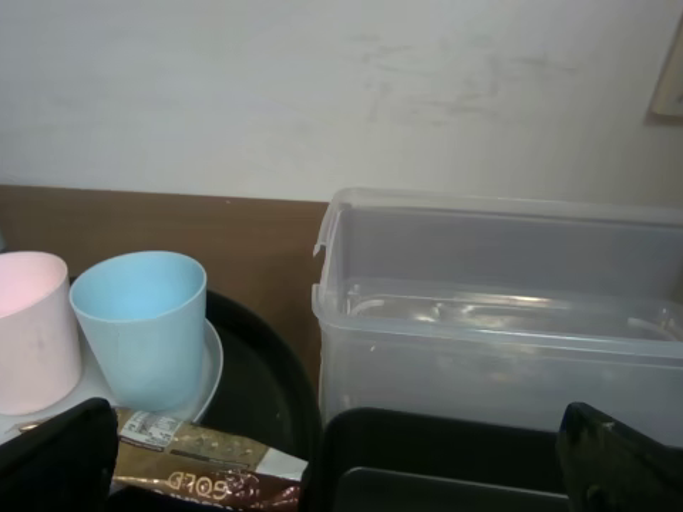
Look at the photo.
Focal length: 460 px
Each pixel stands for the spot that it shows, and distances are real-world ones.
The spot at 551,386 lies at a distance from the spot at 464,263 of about 182 millimetres.
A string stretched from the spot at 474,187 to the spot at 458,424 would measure 416 millimetres.
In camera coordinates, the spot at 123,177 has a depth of 625 millimetres.
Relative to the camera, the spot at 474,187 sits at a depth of 612 millimetres.
